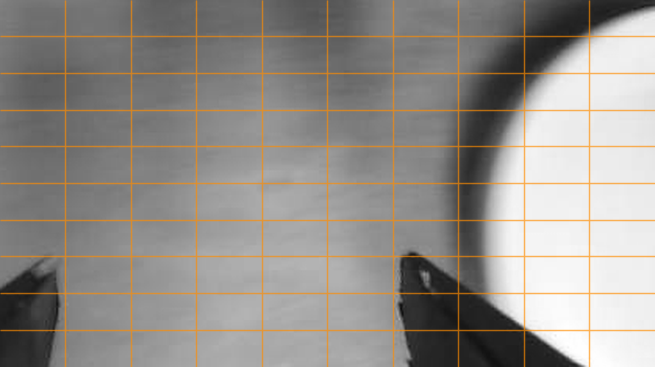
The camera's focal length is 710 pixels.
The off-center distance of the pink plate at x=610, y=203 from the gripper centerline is 158 millimetres right.
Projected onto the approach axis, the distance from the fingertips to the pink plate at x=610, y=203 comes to 161 millimetres.
